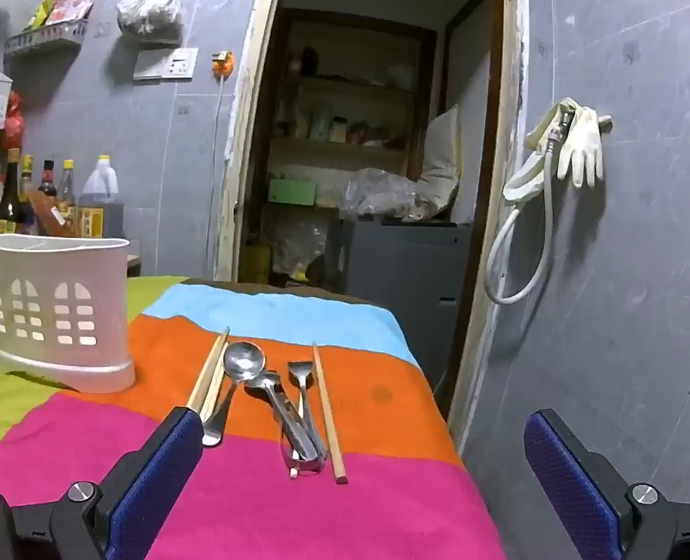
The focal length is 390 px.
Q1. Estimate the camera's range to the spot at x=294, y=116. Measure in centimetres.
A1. 205.7

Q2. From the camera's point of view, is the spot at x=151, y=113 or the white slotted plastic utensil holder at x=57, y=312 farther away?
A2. spot at x=151, y=113

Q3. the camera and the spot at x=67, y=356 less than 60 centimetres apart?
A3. Yes.

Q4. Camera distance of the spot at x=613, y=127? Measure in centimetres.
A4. 66.8

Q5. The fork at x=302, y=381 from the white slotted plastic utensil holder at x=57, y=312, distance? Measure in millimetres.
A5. 231

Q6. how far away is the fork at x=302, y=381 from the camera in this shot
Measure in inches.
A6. 13.6

